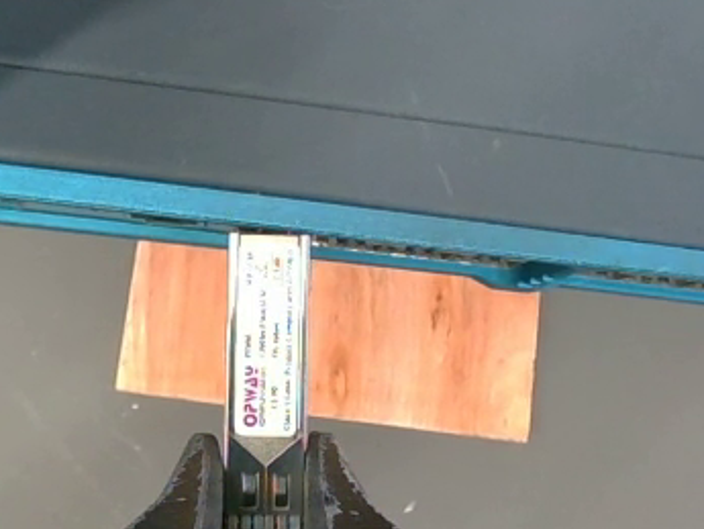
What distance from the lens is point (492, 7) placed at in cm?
14.1

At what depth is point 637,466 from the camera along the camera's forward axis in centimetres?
45.4

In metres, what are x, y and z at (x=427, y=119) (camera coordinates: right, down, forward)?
(0.012, -0.024, 0.137)

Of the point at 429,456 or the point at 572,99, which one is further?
the point at 429,456

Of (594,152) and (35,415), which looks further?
(35,415)

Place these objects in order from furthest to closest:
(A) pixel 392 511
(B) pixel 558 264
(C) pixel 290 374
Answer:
(A) pixel 392 511 > (B) pixel 558 264 > (C) pixel 290 374

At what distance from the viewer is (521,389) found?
44.3 cm

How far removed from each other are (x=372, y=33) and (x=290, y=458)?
0.07 meters

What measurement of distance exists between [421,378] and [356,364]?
0.04 metres

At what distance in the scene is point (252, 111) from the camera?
0.13 m

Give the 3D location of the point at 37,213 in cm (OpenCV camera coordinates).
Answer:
(-6.2, -1.0, 15.4)

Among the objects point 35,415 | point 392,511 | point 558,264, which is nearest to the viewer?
point 558,264

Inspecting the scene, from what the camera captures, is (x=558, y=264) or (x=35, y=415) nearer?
(x=558, y=264)

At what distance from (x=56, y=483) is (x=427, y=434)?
0.646 ft

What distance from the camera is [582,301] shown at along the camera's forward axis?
465 mm

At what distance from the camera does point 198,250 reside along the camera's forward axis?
42.6cm

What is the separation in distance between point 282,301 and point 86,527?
0.31 meters

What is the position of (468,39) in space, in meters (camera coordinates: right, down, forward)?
(0.019, -0.037, 0.140)

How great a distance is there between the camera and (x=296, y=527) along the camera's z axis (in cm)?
12.5

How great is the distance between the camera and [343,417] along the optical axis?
0.42 meters

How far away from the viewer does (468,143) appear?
0.449 feet

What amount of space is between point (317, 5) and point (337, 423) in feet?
1.03

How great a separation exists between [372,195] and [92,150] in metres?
0.04
